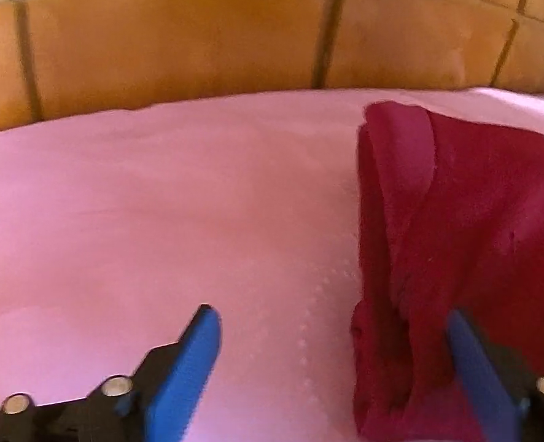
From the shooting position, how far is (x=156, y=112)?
409 millimetres

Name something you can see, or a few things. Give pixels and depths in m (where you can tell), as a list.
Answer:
- pink sheet [90, 247]: 0.243 m
- folded dark red garment [483, 247]

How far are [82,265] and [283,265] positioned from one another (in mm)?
135

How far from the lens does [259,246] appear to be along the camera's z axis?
0.822ft

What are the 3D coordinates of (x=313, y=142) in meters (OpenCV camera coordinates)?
(0.039, -0.076, 0.359)

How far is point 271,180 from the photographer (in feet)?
1.010

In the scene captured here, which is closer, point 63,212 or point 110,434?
point 110,434

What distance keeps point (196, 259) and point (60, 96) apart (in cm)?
32.5

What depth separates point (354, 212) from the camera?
28.0 cm

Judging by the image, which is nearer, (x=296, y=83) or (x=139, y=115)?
(x=139, y=115)

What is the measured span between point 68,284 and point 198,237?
0.311 ft

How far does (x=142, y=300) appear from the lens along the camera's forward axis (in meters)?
0.213

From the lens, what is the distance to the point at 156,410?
2.82 inches

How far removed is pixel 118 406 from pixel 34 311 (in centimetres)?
17.6

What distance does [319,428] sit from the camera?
160mm

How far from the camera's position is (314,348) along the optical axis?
194 mm

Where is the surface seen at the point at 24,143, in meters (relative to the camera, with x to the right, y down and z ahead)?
(-0.278, -0.082, 0.350)

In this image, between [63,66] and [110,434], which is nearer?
[110,434]
